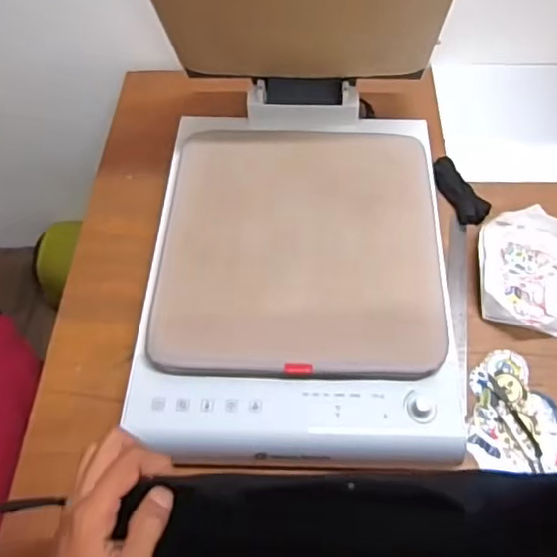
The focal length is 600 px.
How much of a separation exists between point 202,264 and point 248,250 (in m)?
0.068

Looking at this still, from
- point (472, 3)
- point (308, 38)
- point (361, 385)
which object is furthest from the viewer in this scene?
point (472, 3)

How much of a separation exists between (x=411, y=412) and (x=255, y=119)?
0.523 metres

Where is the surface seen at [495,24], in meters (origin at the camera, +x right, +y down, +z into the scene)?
(0.487, -0.572, 1.252)

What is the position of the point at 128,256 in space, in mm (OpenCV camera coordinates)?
(-236, -43, 978)

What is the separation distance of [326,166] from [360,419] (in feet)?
1.272

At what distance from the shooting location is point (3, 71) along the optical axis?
5.989 feet

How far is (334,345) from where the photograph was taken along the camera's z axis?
78.1 cm

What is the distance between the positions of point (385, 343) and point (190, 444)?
270mm

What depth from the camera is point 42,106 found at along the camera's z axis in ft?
6.225

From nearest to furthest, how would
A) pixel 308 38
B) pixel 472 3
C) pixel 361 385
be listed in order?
pixel 361 385 → pixel 308 38 → pixel 472 3

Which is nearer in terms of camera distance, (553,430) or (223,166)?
(553,430)

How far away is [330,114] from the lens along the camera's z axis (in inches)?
37.92

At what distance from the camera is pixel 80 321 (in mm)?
938

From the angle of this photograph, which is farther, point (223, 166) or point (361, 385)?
point (223, 166)

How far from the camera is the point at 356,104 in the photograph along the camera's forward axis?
95.1cm

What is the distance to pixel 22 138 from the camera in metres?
1.925

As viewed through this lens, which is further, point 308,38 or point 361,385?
point 308,38

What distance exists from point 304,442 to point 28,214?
1.557 meters

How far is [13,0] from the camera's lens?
67.77 inches

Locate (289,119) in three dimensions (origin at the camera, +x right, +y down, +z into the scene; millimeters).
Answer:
(21, -271, 977)

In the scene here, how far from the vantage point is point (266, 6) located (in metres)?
0.797

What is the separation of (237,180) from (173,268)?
184mm
